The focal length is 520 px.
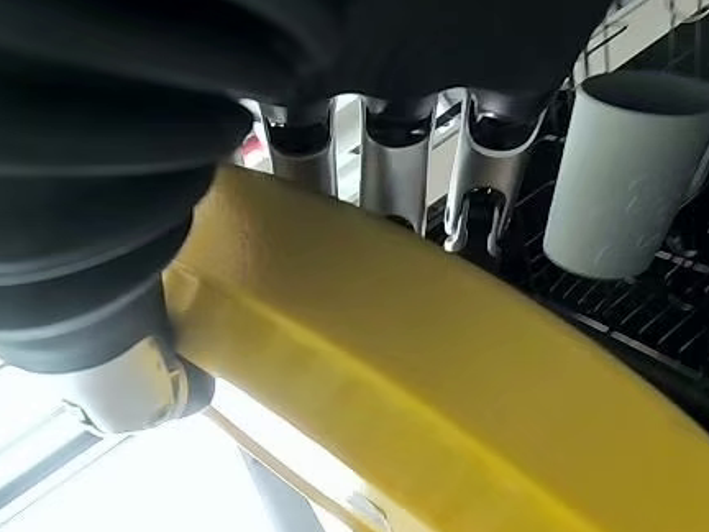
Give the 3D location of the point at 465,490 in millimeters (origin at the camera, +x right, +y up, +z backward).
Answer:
(17, -35, -79)

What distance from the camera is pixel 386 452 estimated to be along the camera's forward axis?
0.082 meters

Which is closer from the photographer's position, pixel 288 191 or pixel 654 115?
pixel 288 191

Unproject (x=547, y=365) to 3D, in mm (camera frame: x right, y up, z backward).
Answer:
(31, -16, -86)

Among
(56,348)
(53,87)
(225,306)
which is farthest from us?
(225,306)

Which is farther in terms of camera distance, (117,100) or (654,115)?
(654,115)

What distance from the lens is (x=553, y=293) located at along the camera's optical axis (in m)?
0.389

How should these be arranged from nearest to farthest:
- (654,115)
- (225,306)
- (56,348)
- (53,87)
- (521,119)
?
1. (53,87)
2. (56,348)
3. (225,306)
4. (521,119)
5. (654,115)

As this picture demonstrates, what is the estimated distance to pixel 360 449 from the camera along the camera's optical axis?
0.083 meters

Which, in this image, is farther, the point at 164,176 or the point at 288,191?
the point at 288,191

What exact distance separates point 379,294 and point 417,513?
36 millimetres

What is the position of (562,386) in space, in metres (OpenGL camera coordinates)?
(0.033, -0.020, -0.084)

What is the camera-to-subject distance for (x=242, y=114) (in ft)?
0.209

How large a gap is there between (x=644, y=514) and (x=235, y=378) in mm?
69

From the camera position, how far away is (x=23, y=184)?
0.049 meters

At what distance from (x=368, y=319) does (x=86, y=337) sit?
4.1 centimetres

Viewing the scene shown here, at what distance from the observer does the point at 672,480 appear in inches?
3.29

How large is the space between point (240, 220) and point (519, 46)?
53 mm

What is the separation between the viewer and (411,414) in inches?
3.11

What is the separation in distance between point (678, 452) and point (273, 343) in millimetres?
68

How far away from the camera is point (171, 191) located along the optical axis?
60 mm

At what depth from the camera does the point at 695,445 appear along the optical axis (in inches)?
3.45
